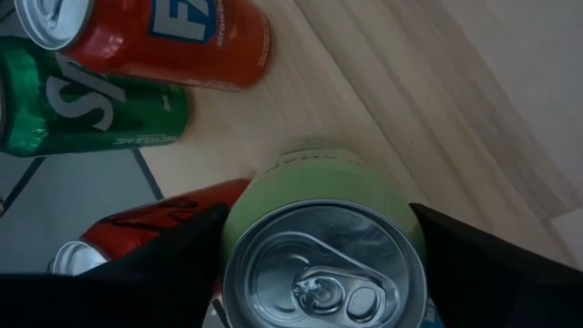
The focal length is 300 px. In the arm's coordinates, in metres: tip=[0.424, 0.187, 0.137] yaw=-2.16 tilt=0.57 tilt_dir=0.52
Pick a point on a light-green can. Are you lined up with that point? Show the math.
Light-green can: pixel (323, 265)
Going straight down, the gripper lands at: (320, 218)
Gap right in the picture ≈ 0.014 m
Gap up in the picture ≈ -0.004 m
Picture right, in the arm's axes = (cos(yaw), sin(yaw)) = (cos(-2.16), sin(-2.16)) = (-0.556, -0.831)
Picture up, in the arm's axes = (-sin(yaw), cos(yaw)) = (0.831, -0.556)
Move = gap right × picture right + gap up × picture up = 0.014 × (-0.556, -0.831) + (-0.004) × (0.831, -0.556) = (-0.011, -0.009) m
Goal = tip + move = (0.424, 0.187) + (-0.011, -0.009) = (0.413, 0.178) m
Distance to move = √((-0.011)² + (-0.009)²) = 0.014 m
Lined up (within 0.02 m)? 0.014 < 0.02, so yes
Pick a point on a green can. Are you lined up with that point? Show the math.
Green can: pixel (101, 119)
Going straight down, the gripper lands at: (320, 218)
Gap right in the picture ≈ -0.144 m
Gap up in the picture ≈ 0.041 m
Picture right, in the arm's axes = (cos(yaw), sin(yaw)) = (cos(-2.16), sin(-2.16)) = (-0.556, -0.831)
Picture up, in the arm's axes = (-sin(yaw), cos(yaw)) = (0.831, -0.556)
Move = gap right × picture right + gap up × picture up = -0.144 × (-0.556, -0.831) + 0.041 × (0.831, -0.556) = (0.114, 0.097) m
Goal = tip + move = (0.424, 0.187) + (0.114, 0.097) = (0.538, 0.284) m
Distance to move = √(0.114² + 0.097²) = 0.150 m
Lined up (within 0.02 m)? 0.150 ≥ 0.02, so no
